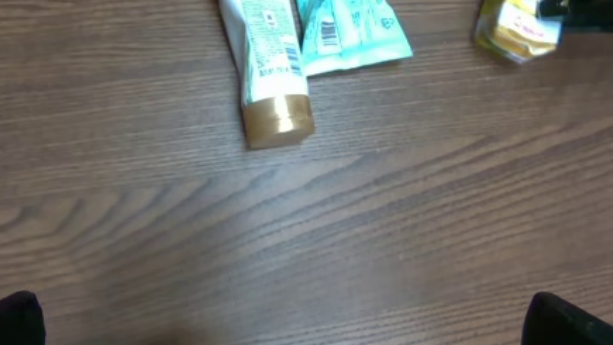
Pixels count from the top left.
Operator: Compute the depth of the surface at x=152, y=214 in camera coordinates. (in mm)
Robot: 331 mm
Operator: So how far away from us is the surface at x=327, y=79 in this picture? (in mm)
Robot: 359 mm
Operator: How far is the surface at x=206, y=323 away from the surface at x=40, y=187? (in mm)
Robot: 156 mm
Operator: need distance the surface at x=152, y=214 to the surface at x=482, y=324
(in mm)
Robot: 268 mm
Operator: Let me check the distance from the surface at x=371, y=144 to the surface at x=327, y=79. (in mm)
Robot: 61 mm
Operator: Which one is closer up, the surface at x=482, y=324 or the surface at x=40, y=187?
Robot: The surface at x=40, y=187
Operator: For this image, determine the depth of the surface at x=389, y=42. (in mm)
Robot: 346 mm
